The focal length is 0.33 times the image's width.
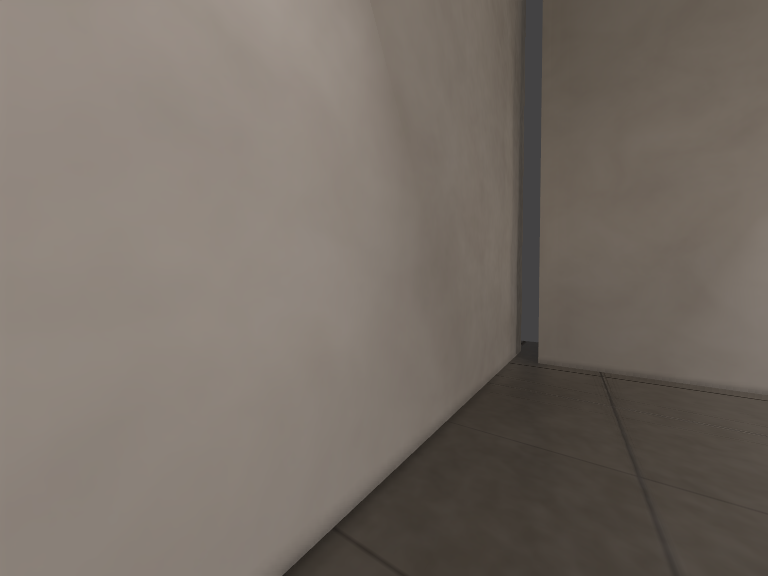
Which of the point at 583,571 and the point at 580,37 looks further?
the point at 580,37

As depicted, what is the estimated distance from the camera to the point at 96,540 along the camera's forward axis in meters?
0.231

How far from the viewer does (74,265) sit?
0.720 ft

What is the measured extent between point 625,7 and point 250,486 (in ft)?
8.656

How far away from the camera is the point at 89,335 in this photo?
0.227 m

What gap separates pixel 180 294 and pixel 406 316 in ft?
1.514

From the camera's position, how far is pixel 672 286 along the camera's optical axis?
4.588 ft

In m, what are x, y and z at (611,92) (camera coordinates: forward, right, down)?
(1.567, 1.279, -1.099)

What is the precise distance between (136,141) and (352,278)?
318 millimetres

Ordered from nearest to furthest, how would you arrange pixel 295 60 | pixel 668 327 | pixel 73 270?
1. pixel 73 270
2. pixel 295 60
3. pixel 668 327

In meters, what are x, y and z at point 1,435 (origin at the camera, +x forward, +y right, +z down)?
(0.192, -0.264, 0.102)

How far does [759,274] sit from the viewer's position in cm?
124.5

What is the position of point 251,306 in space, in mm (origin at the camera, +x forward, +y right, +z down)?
(341, -162, 23)

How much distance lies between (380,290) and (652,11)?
2.254m

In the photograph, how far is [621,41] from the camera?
155.1 cm

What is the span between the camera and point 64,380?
21.6 cm

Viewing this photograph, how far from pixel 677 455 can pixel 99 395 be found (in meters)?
1.147

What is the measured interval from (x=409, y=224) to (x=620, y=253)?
4.897 feet

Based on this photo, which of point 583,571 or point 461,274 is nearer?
point 583,571

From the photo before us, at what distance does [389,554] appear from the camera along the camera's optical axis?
1.363 ft

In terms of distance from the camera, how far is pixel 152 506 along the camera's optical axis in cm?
26.2

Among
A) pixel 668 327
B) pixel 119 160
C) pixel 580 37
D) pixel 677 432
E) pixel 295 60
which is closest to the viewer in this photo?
pixel 119 160

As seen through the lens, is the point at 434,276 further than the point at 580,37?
No
